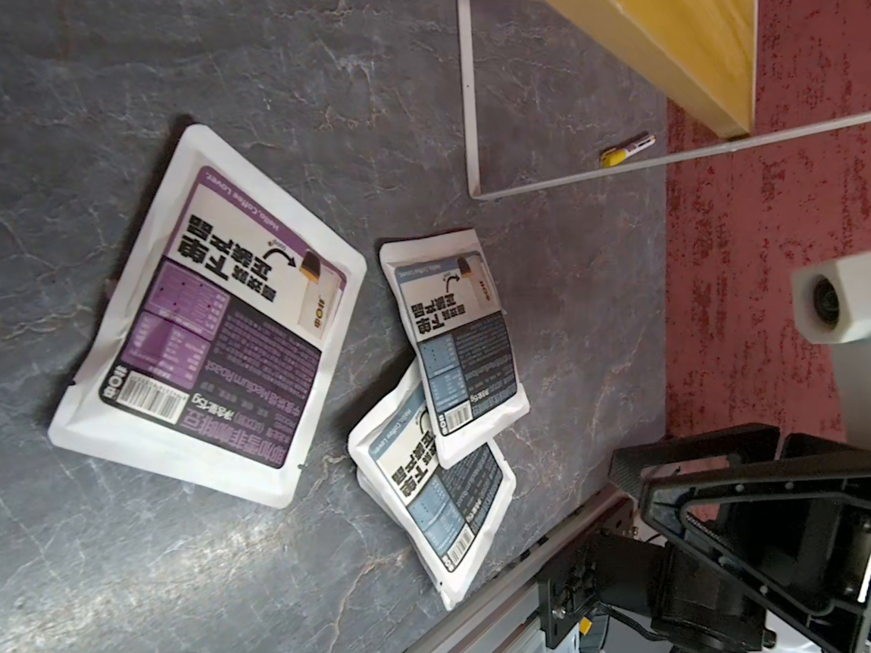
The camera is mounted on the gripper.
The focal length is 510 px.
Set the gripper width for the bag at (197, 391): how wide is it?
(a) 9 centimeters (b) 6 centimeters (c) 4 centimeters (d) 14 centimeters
(a) 9 centimeters
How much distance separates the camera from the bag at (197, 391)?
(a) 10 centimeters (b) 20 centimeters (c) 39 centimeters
(b) 20 centimeters
